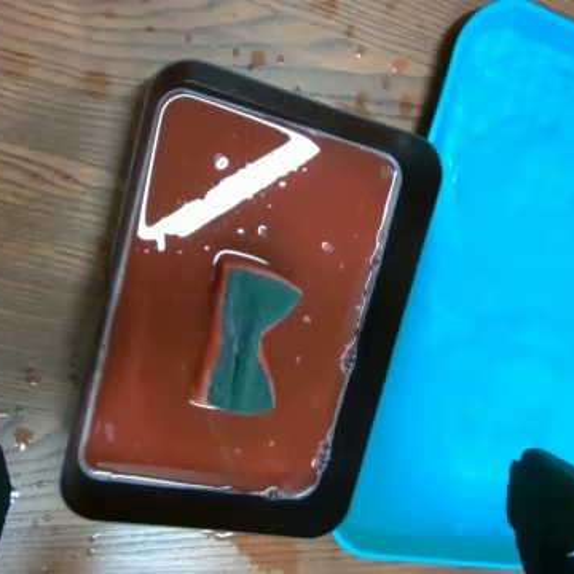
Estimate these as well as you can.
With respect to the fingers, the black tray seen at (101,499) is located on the left.
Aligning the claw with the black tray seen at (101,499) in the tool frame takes 0.10 metres to the left and 0.20 metres down.
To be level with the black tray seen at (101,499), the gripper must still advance 0.17 metres.
